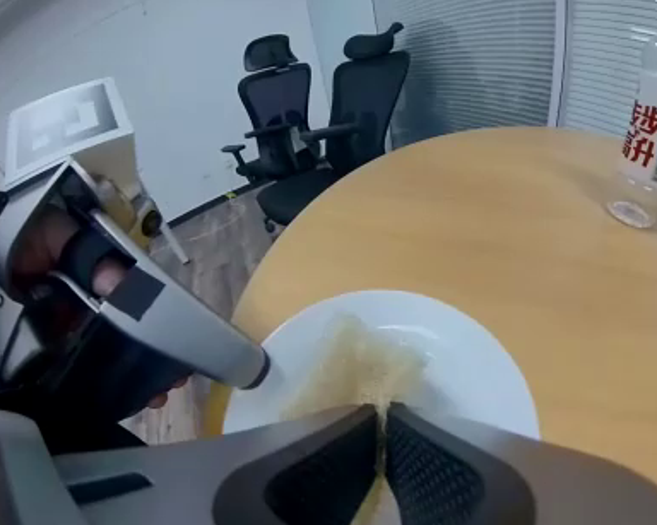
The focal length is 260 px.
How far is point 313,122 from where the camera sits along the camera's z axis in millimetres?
2452

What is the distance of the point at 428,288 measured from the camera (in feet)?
0.611

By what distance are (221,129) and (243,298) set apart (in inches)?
107.55

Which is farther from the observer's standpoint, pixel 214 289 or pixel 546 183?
pixel 214 289

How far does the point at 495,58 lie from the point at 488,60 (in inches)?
1.32

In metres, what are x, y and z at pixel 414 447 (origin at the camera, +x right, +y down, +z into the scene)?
(0.027, 0.063, 0.071)

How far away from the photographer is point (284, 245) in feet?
0.971

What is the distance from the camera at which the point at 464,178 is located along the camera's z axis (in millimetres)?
313

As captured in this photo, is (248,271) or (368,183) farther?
(248,271)

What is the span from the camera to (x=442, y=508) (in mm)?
52

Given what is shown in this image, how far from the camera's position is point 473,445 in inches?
2.17

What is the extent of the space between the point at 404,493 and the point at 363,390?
0.048 meters

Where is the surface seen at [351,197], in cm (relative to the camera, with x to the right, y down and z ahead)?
(3.0, -8.8, 34.7)

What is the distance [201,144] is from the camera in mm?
2436

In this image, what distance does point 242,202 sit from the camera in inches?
109.15

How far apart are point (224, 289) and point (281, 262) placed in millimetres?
1564

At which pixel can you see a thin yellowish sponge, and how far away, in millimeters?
(349, 359), 119 millimeters

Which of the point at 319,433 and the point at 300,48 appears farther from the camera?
the point at 300,48
